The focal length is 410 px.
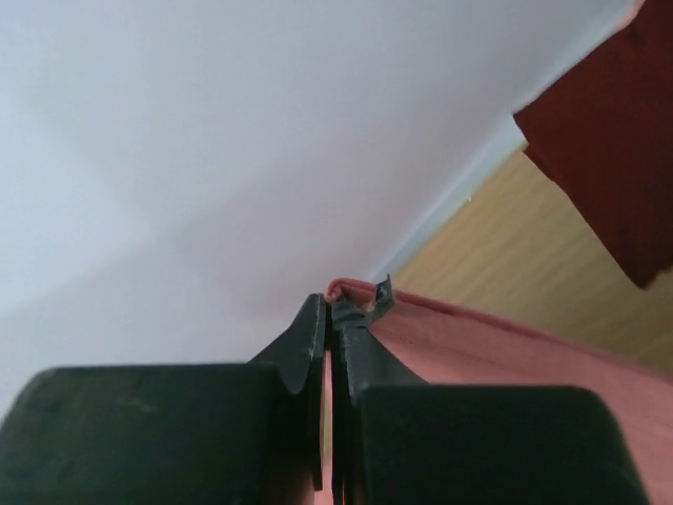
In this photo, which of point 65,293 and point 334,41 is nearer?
point 334,41

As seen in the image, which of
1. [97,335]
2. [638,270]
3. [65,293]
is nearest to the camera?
[638,270]

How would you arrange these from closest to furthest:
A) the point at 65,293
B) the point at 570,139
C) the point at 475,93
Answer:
the point at 570,139 → the point at 475,93 → the point at 65,293

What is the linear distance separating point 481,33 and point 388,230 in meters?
0.320

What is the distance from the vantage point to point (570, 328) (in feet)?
1.529

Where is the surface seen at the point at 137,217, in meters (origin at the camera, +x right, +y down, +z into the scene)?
(-0.237, -0.041, 0.482)

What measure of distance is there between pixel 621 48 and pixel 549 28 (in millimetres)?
125

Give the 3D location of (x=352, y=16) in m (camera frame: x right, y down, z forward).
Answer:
(0.014, -0.217, 0.376)

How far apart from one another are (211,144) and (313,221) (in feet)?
0.658

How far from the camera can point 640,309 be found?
16.16 inches

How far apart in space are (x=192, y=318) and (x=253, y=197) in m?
0.290

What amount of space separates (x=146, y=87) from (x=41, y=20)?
0.274ft

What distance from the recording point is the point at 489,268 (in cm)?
55.9

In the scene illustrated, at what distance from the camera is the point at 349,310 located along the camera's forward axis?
0.122 metres

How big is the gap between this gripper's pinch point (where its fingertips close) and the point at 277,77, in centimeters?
31.8

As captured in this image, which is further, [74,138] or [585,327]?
[585,327]

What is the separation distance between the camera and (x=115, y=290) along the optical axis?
0.575m

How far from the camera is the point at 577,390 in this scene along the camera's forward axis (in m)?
0.033

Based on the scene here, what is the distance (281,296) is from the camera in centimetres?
73.3

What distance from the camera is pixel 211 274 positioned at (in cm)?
61.7

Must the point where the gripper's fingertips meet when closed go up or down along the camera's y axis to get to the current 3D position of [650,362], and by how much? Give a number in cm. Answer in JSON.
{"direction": "down", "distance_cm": 9.1}

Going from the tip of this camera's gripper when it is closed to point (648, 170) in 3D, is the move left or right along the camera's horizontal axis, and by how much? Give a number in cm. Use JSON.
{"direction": "right", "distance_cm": 26.4}

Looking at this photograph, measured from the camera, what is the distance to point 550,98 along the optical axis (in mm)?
411

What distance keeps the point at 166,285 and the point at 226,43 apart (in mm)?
370

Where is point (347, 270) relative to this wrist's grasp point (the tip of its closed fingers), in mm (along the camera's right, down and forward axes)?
(20, 16, 586)

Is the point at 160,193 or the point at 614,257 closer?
the point at 614,257

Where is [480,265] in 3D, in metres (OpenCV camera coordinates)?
(0.198, 0.019, 0.572)
